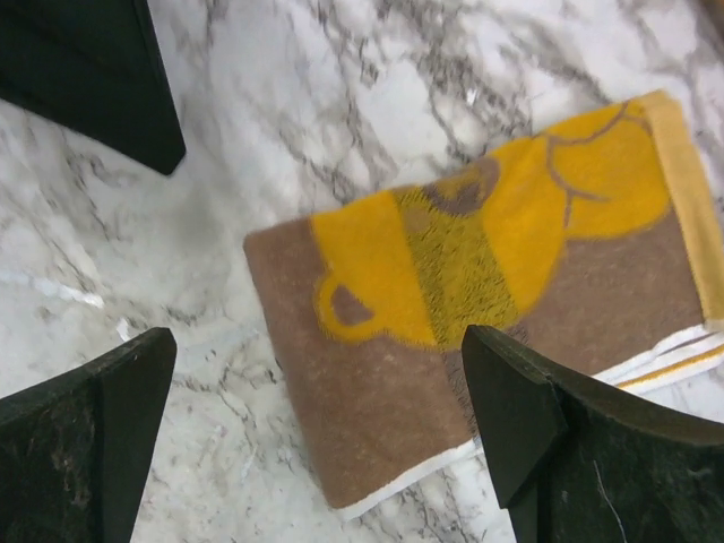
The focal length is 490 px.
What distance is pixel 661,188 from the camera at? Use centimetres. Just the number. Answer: 26.3
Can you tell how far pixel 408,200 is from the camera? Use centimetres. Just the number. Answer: 23.6
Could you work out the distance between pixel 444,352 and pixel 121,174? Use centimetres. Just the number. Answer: 18.5
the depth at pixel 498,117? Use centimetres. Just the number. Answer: 27.9
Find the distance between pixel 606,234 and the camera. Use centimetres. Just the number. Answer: 26.1
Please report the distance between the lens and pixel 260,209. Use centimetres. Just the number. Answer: 25.2
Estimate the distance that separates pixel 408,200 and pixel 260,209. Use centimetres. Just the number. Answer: 7.7
